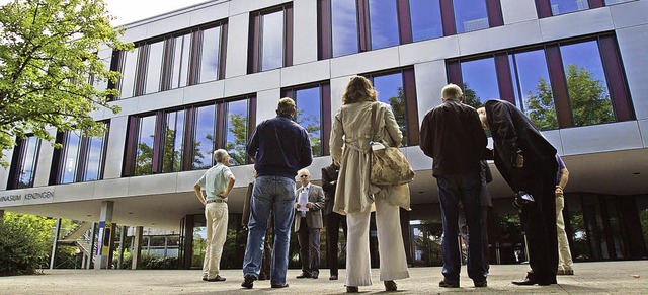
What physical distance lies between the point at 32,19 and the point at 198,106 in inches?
316

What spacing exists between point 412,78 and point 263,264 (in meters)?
10.6

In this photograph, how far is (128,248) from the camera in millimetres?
46062

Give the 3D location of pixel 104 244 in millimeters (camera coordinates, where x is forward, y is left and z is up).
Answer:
(20047, 10265, -4552)

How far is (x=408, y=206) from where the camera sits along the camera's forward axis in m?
3.84

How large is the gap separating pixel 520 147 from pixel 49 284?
22.7 feet

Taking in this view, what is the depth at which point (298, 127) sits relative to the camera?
198 inches

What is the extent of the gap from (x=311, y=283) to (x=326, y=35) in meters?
13.4

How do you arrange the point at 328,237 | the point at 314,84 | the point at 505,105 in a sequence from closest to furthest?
the point at 505,105
the point at 328,237
the point at 314,84

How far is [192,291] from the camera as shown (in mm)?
4312

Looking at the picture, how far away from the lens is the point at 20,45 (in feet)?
36.7

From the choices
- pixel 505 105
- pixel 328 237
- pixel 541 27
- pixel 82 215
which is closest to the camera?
pixel 505 105

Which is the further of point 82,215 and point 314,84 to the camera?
point 82,215

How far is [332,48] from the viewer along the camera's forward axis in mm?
17109

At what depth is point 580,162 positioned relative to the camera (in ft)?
45.2

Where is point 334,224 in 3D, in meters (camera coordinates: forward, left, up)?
(6.46, -0.16, -1.16)

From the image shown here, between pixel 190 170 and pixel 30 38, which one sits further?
pixel 190 170

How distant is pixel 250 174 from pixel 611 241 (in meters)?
15.1

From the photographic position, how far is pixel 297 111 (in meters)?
17.2

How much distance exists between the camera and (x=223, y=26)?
19.6 m

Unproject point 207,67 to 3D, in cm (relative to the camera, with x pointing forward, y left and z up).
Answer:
(1927, 526, 360)

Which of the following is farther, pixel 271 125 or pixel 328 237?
pixel 328 237

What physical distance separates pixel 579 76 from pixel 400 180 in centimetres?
1295
